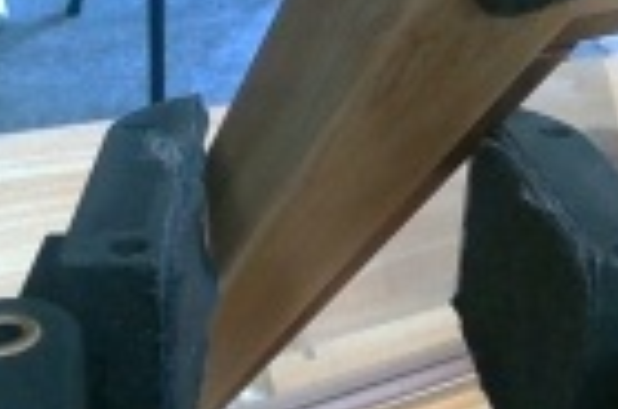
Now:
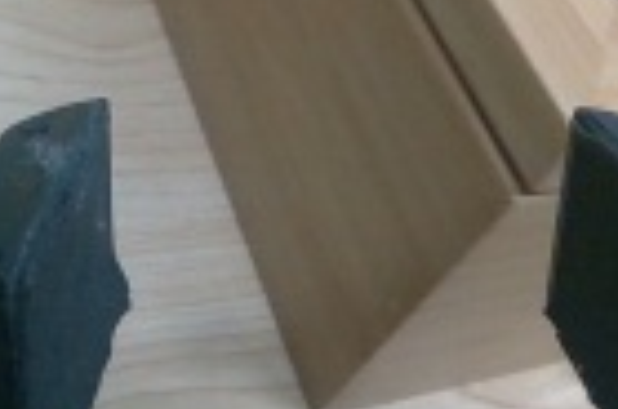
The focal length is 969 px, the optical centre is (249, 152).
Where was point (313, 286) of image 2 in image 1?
out of view
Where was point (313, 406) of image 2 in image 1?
out of view
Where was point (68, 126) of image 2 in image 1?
on the gripper
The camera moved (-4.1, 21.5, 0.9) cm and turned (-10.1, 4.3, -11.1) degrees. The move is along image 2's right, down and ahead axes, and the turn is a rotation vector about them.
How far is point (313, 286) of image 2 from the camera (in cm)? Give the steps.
Same point in image 1: out of view, so can't triangulate
Depth ≈ 17.7 cm
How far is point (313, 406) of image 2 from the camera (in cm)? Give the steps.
Same point in image 1: out of view, so can't triangulate
Depth ≈ 18.1 cm
